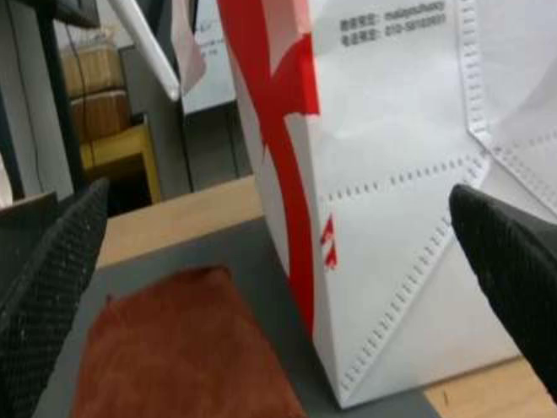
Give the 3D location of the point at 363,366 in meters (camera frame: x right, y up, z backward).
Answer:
(0.045, -0.064, -0.234)

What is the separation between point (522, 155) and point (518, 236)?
156mm

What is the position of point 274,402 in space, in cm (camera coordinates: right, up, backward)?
(-0.3, -7.8, -22.8)

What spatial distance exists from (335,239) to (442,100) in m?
0.078

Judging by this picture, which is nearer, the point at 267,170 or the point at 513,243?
the point at 513,243

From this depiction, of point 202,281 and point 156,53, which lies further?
point 156,53

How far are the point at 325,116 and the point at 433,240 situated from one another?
7.7 cm

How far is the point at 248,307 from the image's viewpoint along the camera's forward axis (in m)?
0.348

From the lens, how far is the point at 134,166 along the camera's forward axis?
7.504 feet

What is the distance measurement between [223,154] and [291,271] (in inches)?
95.92

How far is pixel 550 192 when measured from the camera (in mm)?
238

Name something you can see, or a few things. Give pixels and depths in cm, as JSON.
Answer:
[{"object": "folded rust-red towel", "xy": [175, 367], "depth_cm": 28.0}]

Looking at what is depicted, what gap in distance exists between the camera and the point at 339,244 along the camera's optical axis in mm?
223

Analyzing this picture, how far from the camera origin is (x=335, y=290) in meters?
0.226

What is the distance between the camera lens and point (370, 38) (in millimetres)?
211

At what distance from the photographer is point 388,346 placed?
0.233m

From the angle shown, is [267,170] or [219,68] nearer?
[267,170]

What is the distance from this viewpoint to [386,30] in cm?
21.2
